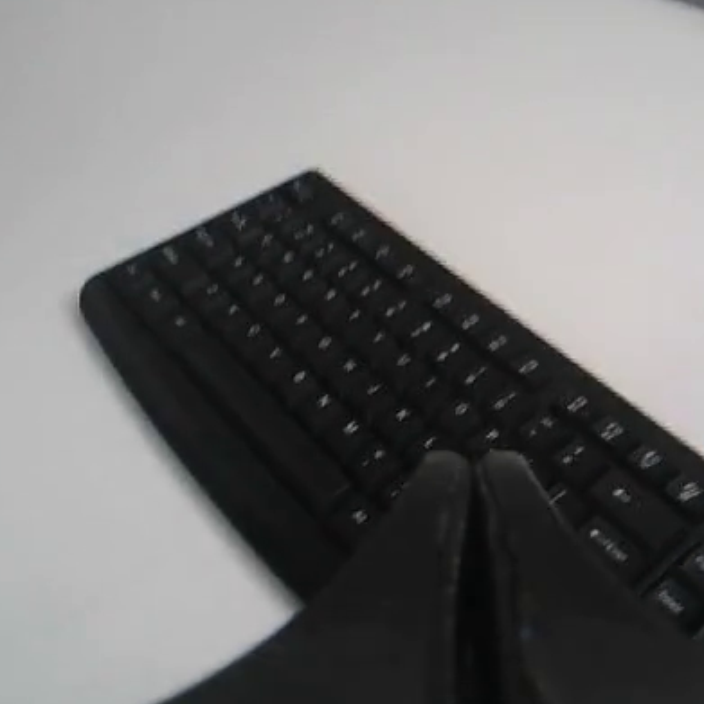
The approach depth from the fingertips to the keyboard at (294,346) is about two hundred sixty-one millimetres.
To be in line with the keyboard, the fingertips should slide seventy-one millimetres left.
